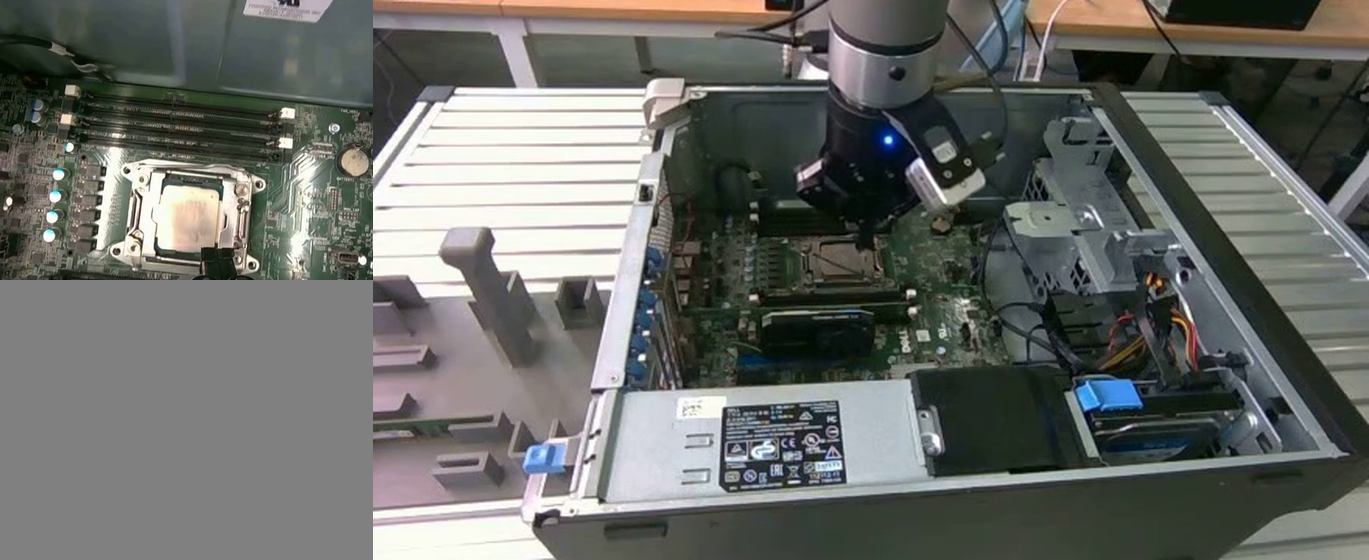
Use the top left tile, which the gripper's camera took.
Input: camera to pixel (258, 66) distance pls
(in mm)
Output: 169 millimetres.
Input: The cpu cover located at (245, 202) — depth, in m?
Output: 0.203 metres.
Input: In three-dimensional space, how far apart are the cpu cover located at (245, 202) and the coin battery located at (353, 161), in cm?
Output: 8.2 centimetres.
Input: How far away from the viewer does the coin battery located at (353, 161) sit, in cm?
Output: 20.6 centimetres.
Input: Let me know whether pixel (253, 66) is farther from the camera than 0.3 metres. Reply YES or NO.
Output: NO.
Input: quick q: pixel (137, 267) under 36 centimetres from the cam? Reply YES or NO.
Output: YES.
